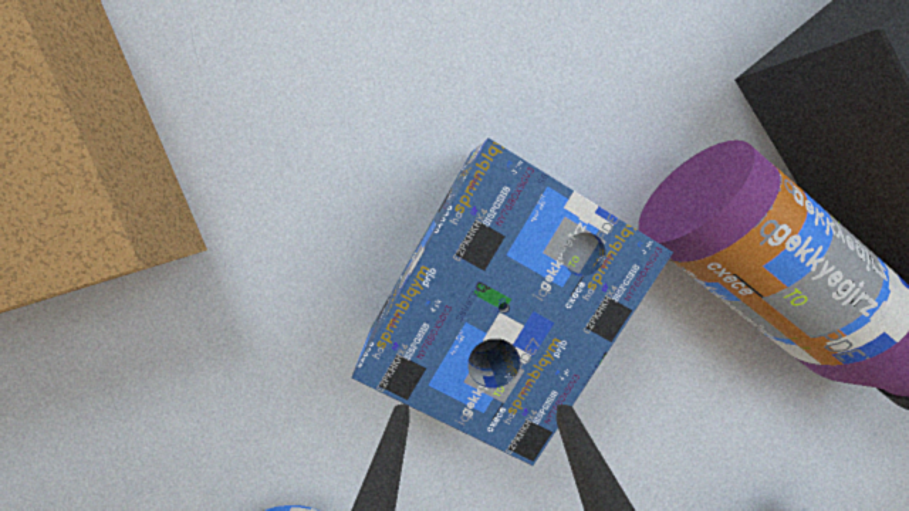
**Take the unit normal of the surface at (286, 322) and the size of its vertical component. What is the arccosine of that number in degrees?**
0°

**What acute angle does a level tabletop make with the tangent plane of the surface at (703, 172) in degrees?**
90°

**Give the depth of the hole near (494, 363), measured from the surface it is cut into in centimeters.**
3.5 cm

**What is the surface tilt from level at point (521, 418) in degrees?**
0°

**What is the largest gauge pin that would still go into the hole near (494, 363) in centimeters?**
2.1 cm

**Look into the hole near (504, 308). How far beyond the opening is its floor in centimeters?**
0.4 cm

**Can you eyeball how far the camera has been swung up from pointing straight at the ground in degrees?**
11°

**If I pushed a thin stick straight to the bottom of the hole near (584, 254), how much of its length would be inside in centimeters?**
0.5 cm

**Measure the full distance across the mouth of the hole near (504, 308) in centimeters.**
0.5 cm

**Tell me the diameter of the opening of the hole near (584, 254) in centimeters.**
1.7 cm

